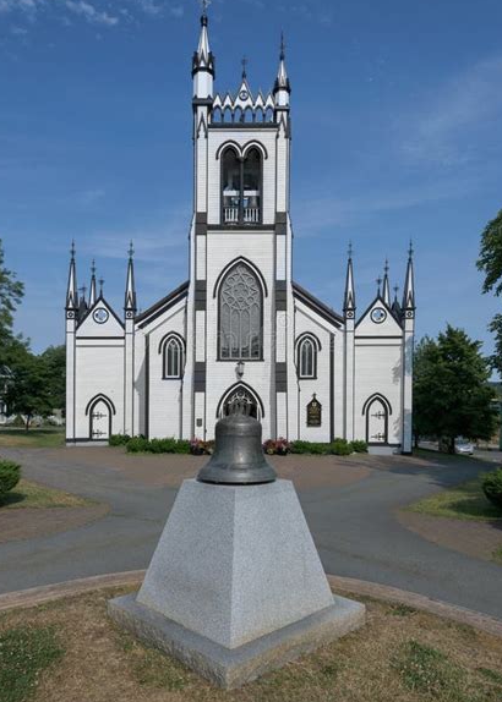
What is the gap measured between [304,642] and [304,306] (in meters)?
27.0

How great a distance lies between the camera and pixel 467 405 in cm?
3247

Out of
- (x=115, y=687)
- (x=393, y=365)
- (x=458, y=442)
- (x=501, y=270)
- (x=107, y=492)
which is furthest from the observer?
(x=458, y=442)

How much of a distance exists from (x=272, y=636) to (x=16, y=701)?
2277 mm

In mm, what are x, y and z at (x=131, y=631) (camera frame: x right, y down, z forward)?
(-1277, 2995, 5740)

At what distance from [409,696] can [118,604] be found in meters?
3.12

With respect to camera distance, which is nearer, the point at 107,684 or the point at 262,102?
the point at 107,684

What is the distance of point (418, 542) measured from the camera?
407 inches

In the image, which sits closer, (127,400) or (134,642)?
(134,642)

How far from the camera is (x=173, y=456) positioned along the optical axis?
26.7 meters

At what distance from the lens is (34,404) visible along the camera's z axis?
42.1m

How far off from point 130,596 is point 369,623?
275cm

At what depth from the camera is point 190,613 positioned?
5386mm

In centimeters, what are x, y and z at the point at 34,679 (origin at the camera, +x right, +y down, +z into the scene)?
(-192, 292, 477)

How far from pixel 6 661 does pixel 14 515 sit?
7.67 metres

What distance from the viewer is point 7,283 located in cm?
3759

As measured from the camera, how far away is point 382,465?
2486cm

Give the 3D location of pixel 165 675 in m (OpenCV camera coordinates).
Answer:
(-0.77, 2.94, 4.89)

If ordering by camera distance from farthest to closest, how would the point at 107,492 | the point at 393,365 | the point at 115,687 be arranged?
the point at 393,365
the point at 107,492
the point at 115,687

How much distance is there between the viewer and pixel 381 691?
473 cm

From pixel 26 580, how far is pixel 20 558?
123 cm

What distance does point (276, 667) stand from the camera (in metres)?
5.02

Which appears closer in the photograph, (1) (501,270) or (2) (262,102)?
(1) (501,270)
